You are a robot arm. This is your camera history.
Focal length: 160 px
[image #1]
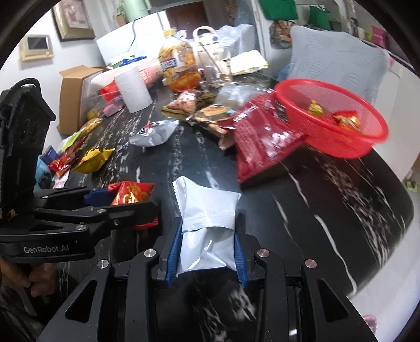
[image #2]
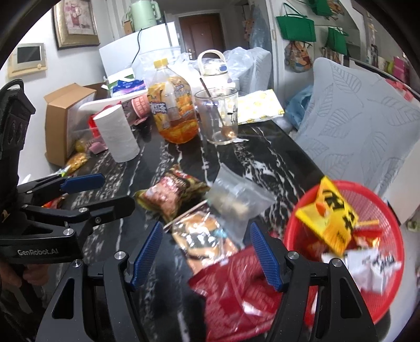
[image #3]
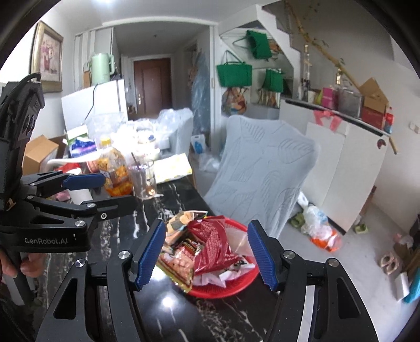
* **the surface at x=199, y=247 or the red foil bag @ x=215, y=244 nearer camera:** red foil bag @ x=215, y=244
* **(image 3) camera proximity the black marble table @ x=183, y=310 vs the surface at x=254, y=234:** surface at x=254, y=234
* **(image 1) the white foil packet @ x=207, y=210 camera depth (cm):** 9.7
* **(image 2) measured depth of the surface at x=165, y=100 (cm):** 28.2
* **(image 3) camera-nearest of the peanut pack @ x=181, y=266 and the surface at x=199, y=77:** peanut pack @ x=181, y=266
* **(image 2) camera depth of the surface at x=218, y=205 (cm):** 19.5
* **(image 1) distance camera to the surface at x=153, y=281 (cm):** 6.3
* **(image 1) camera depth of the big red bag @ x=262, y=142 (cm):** 15.0
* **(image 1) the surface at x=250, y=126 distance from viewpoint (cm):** 14.9
